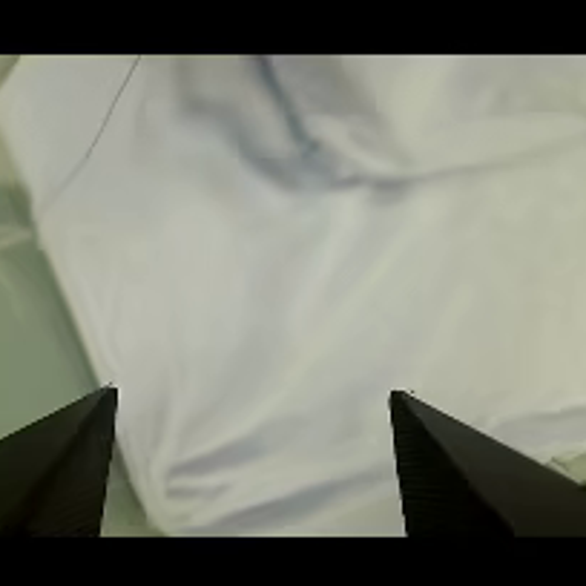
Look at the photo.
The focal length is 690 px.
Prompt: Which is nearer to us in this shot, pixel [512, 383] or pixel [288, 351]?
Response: pixel [288, 351]

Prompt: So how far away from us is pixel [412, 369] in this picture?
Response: 12.7 in

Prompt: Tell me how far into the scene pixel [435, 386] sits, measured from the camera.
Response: 13.3 in

